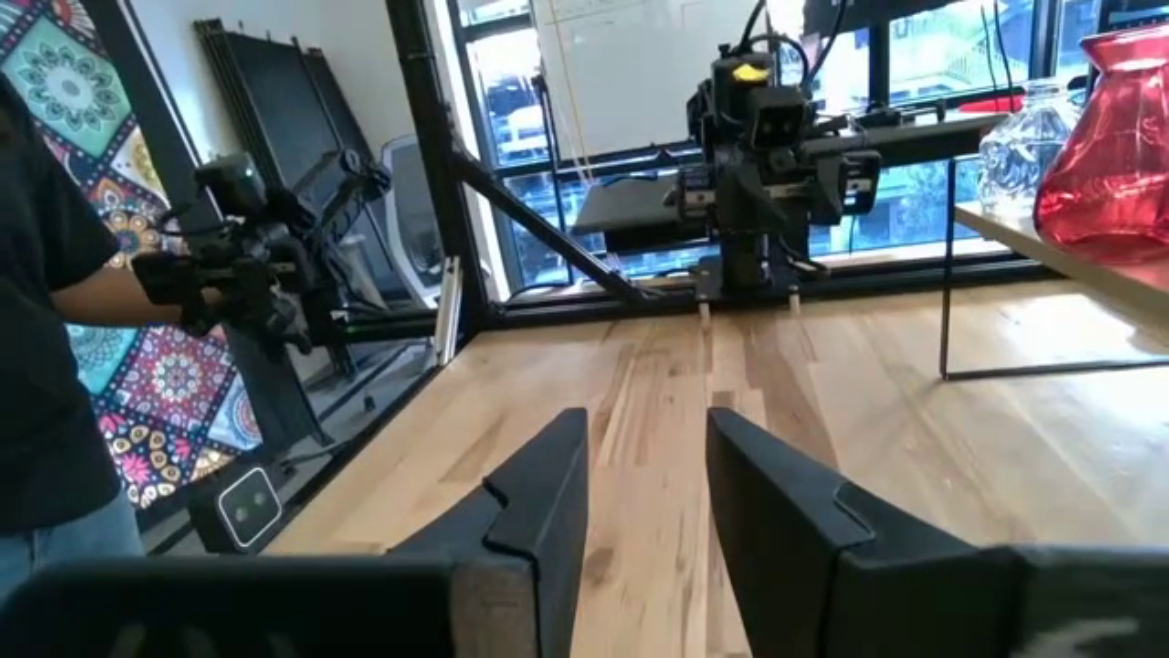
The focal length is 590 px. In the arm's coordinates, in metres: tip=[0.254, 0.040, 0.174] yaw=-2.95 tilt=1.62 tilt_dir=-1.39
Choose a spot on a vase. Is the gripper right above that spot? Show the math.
Vase: pixel (1020, 147)
Where the gripper would land: below the image
Offset right in the image ~ 0.259 m
Offset up in the image ~ 0.288 m
Image right, in the arm's axes = (cos(yaw), sin(yaw)) = (cos(-2.95), sin(-2.95)) = (-0.982, -0.190)
Image up, in the arm's axes = (-sin(yaw), cos(yaw)) = (0.190, -0.982)
Move = offset right * image right + offset up * image up = 0.259 * (-0.982, -0.190) + 0.288 * (0.190, -0.982) = (-0.200, -0.332) m
Goal = tip + move = (0.254, 0.040) + (-0.200, -0.332) = (0.054, -0.292) m
Distance to move = sqrt((-0.200)**2 + (-0.332)**2) = 0.388 m
Lined up (within 0.02 m)? 0.388 >= 0.02, so no
